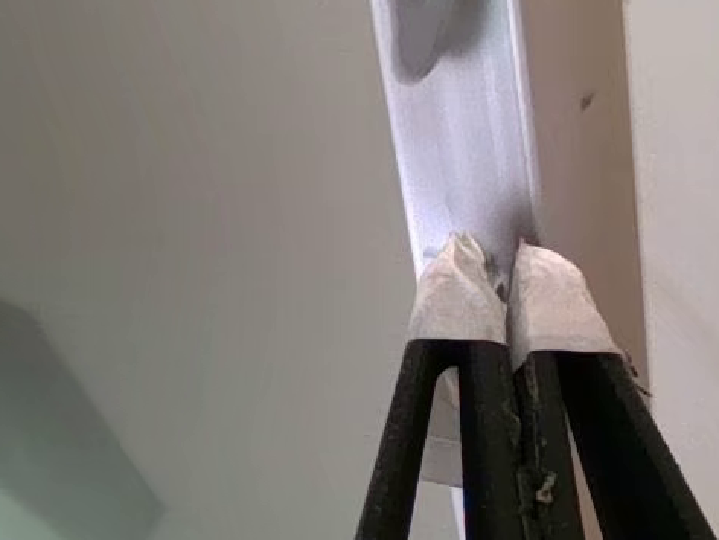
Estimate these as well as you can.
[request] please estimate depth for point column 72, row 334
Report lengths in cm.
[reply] 49.3 cm
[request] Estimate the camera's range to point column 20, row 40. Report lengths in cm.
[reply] 44.2 cm
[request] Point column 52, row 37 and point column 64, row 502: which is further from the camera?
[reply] point column 64, row 502
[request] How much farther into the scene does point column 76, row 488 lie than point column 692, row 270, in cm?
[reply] 15.3 cm
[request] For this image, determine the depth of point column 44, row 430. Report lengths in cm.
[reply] 53.6 cm
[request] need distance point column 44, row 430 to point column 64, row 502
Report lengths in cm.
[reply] 4.7 cm
